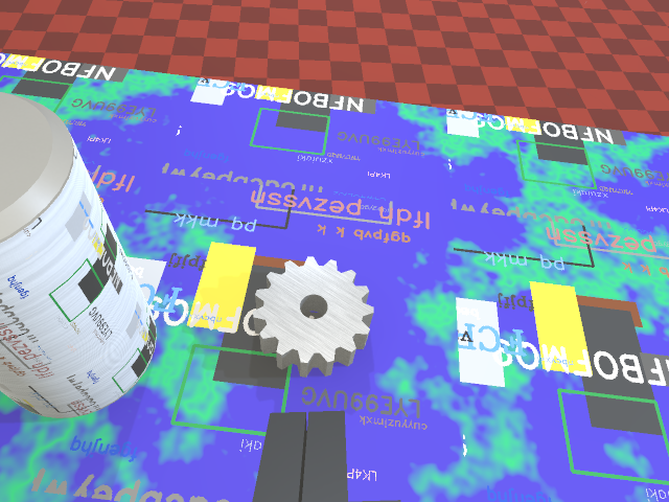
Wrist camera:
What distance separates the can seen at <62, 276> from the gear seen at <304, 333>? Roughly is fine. Best guess: 108 mm.
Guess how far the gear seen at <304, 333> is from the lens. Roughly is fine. The depth is 229 mm.
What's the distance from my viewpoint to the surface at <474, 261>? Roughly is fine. Roughly 280 mm from the viewpoint.
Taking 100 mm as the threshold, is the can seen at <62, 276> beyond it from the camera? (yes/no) Yes
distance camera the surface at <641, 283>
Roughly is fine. The surface at <641, 283> sits about 280 mm away.
